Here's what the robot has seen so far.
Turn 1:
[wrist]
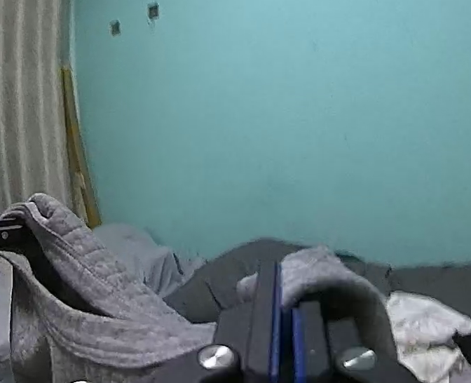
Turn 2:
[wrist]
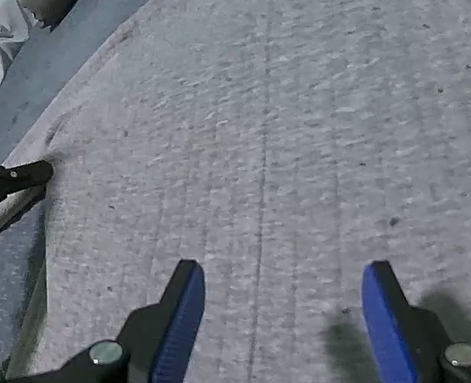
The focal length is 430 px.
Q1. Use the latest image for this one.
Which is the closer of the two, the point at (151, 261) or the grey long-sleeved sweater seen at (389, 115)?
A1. grey long-sleeved sweater seen at (389, 115)

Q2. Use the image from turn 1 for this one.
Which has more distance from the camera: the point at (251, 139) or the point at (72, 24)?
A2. point at (72, 24)

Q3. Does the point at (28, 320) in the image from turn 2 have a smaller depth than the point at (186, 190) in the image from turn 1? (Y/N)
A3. Y

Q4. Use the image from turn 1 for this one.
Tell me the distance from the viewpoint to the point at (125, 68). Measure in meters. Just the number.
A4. 1.91

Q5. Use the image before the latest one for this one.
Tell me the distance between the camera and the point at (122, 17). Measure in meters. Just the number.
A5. 1.86

